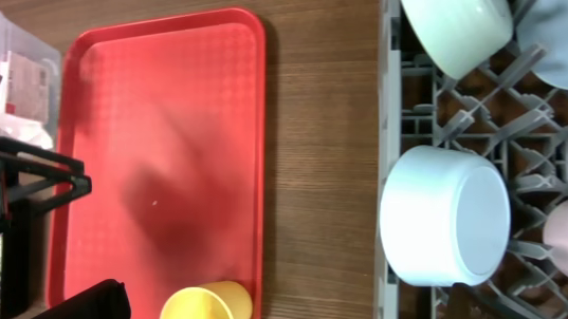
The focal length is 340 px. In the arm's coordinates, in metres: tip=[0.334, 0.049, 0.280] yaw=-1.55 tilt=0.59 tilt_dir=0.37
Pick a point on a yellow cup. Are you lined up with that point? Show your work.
Yellow cup: at (205, 315)
Going straight down, the gripper lands at: (343, 236)
Gap right in the image ≈ -0.148 m
Gap up in the image ≈ -0.086 m
Image right, in the arm's axes = (cos(yaw), sin(yaw)) = (cos(-1.55), sin(-1.55)) = (0.021, -1.000)
Image up, in the arm's axes = (-sin(yaw), cos(yaw)) = (1.000, 0.021)
Move = gap right × image right + gap up × image up = -0.148 × (0.021, -1.000) + (-0.086) × (1.000, 0.021) = (-0.089, 0.146) m
New position = tip + move = (0.334, 0.049) + (-0.089, 0.146) = (0.245, 0.195) m
Length of the move = √((-0.089)² + 0.146²) = 0.171 m
Lined up (within 0.02 m)? 0.171 ≥ 0.02, so no
